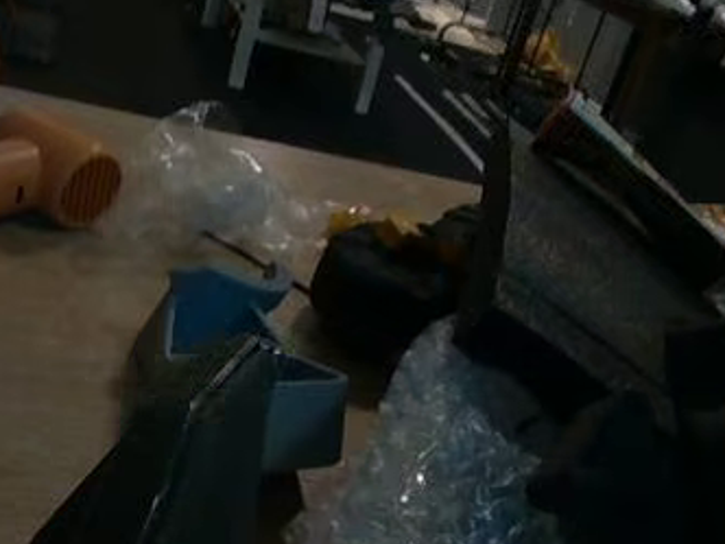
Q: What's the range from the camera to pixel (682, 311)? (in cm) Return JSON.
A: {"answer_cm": 36.1}
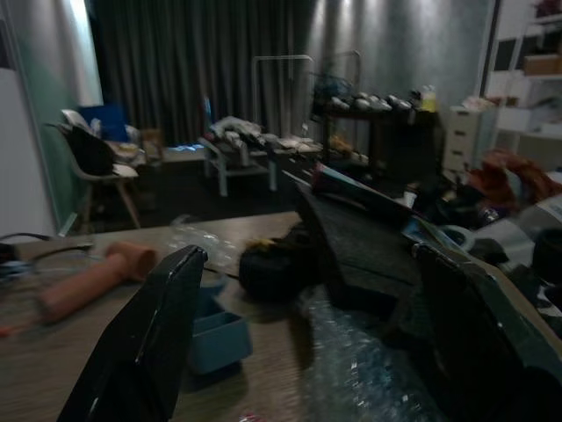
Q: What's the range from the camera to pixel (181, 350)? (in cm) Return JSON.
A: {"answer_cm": 8.2}
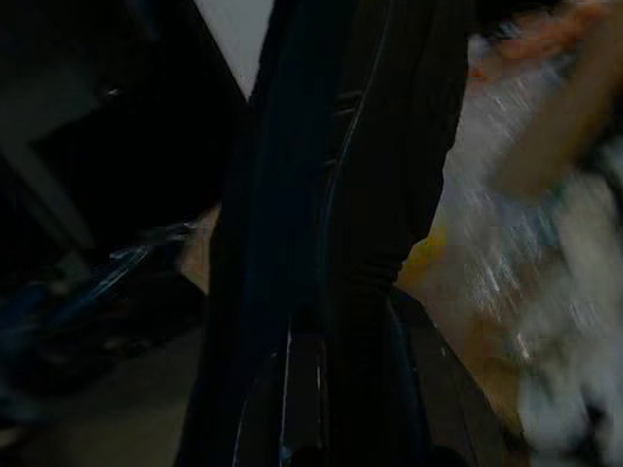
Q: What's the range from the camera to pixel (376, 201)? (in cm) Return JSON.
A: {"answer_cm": 9.7}
